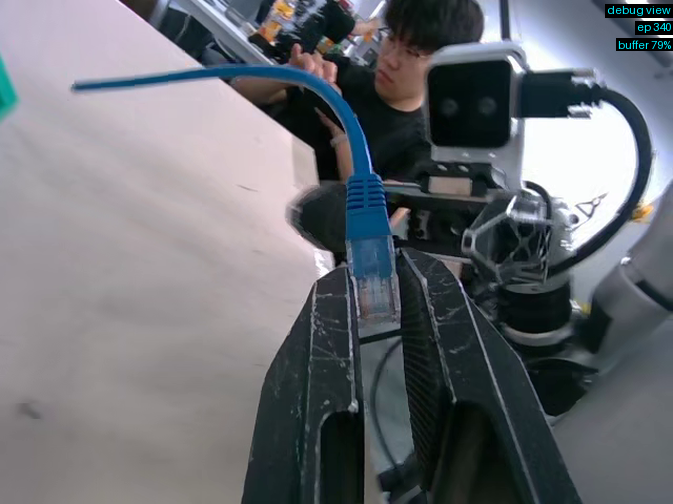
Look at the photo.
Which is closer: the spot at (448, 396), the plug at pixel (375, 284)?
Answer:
The spot at (448, 396).
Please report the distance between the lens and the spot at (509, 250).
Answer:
18.7 cm.
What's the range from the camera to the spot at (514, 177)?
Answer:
19.0 cm.
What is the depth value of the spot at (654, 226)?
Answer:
27.9 cm.
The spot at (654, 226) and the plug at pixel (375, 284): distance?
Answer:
27.9 cm.
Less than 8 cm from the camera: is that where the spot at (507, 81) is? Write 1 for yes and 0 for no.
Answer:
0
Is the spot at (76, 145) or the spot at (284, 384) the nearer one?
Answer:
The spot at (284, 384).
